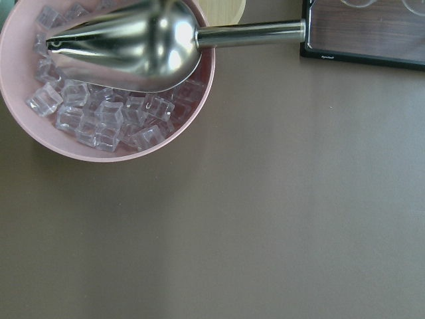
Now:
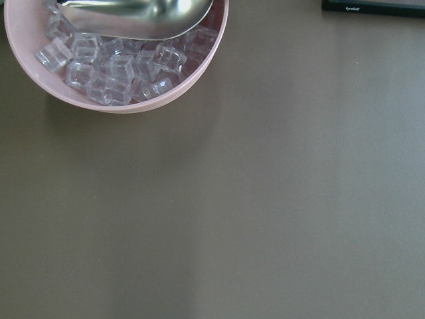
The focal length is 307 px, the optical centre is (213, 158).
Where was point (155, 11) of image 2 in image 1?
[146, 66]
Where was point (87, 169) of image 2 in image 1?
[74, 206]
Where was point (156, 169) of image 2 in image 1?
[142, 207]
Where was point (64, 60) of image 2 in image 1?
[54, 105]
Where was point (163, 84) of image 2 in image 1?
[151, 130]
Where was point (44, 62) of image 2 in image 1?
[33, 106]
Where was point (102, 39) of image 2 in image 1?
[92, 87]
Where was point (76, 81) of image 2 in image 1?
[65, 124]
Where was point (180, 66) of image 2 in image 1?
[168, 113]
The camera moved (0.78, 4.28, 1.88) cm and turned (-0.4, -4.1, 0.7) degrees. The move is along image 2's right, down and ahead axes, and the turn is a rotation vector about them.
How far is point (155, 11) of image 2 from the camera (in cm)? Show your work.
Same point in image 1: (146, 66)
Lens distortion: small
Without the rotation = (146, 66) rotated by (0.4, 4.1, -0.7) degrees = (167, 66)
Disparity in y = 66 − 11 = 55 px
Pixels from centre = 66 − 158 = -92 px
Depth = (focal length × move down − pixels from centre × move ahead) / disparity = (307 × 4.28 − (-92) × 1.88) / 55 = (1313.96 − (-172.96)) / 55 = 1486.92 / 55 = 27.0 cm
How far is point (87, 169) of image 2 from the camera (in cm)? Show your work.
Same point in image 1: (74, 206)
Lens distortion: small
Without the rotation = (74, 206) rotated by (0.4, 4.1, -0.7) degrees = (100, 204)
Disparity in y = 204 − 169 = 35 px
Pixels from centre = 204 − 158 = 46 px
Depth = (focal length × move down − pixels from centre × move ahead) / disparity = (307 × 4.28 − 46 × 1.88) / 35 = (1313.96 − 86.48) / 35 = 1227.48 / 35 = 35.1 cm
